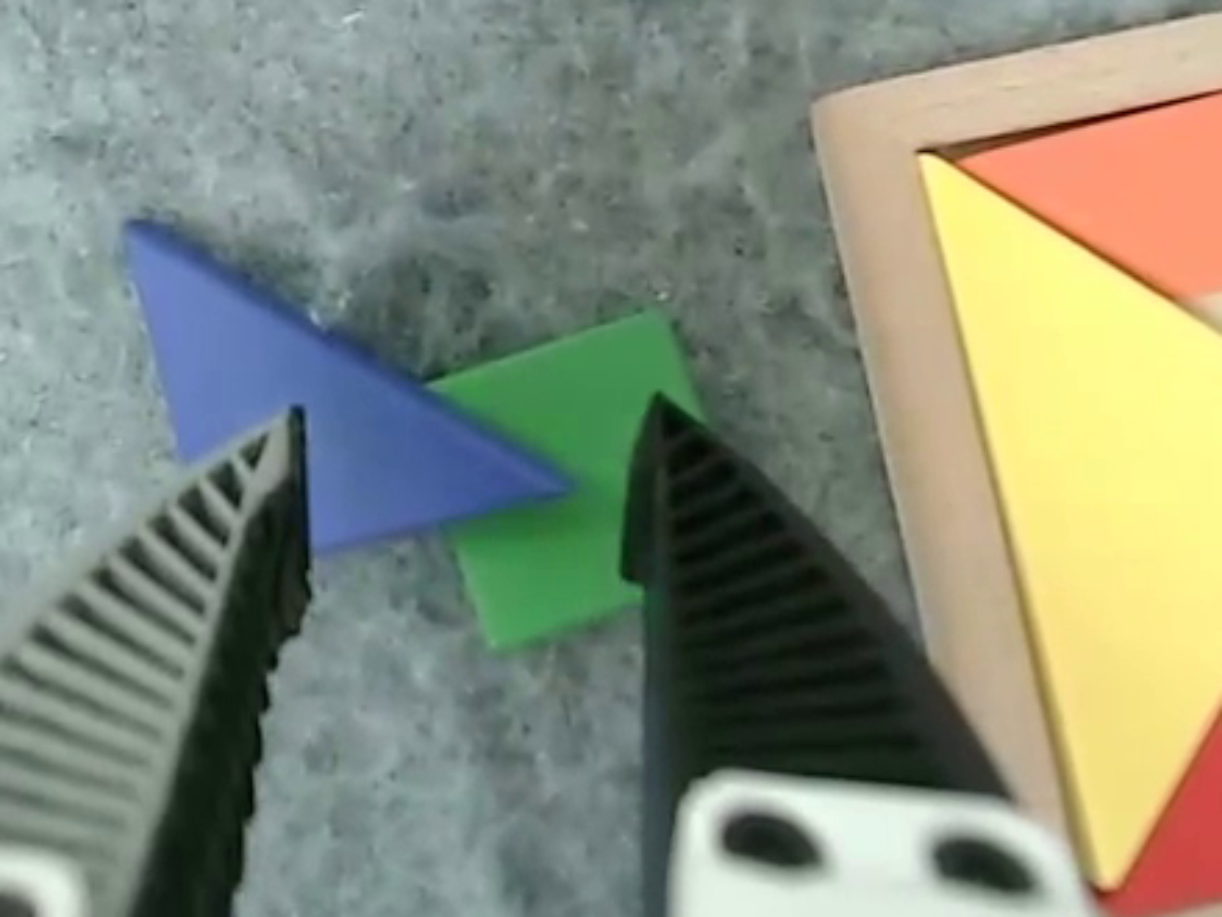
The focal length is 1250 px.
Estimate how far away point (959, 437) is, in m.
0.164
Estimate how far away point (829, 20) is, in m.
0.176
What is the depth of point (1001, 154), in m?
0.166
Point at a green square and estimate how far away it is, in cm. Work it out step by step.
Pixel: (581, 482)
Opposite edges: (536, 348), (620, 610)
Span in pixels = sqrt((620 - 536)**2 + (610 - 348)**2) = 275 px
True span ~ 3.5 cm
Distance from the camera = focal length * true span / span in pixels = 1250 * 3.5 / 275 = 15.9 cm
